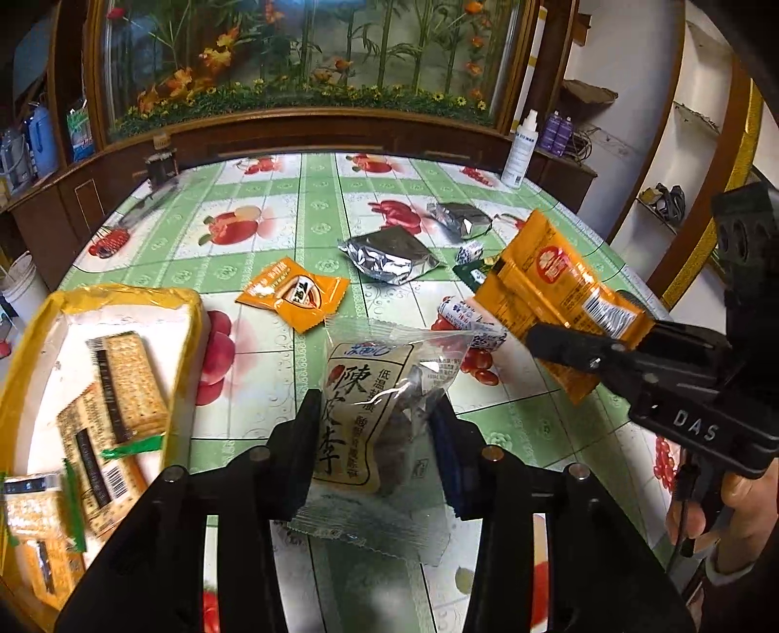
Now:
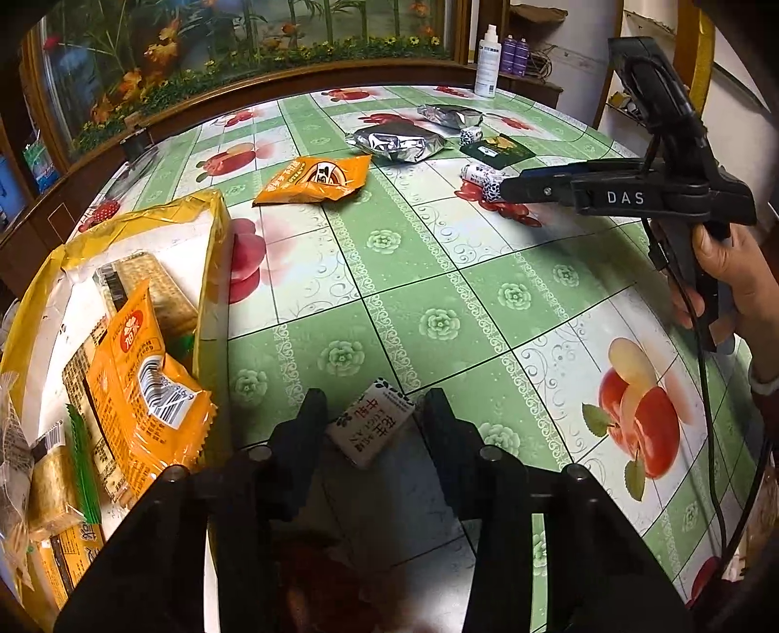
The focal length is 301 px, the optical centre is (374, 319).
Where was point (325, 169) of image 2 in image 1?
[304, 285]
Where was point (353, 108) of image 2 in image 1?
[369, 185]
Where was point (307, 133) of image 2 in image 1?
[313, 212]
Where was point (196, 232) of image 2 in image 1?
[178, 319]
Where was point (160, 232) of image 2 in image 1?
[148, 309]
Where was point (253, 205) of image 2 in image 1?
[236, 301]
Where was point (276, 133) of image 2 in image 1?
[285, 204]
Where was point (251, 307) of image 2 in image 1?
[211, 415]
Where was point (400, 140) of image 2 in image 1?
[388, 259]
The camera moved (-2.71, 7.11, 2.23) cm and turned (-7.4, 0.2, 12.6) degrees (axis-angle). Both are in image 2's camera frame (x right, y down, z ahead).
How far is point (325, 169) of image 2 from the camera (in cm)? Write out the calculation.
Same point in image 1: (304, 285)
Lens distortion: too large to triangulate
Estimated depth ≈ 21.0 cm
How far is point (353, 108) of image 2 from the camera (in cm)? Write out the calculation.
Same point in image 1: (369, 185)
Lens distortion: too large to triangulate
Estimated depth ≈ 36.6 cm
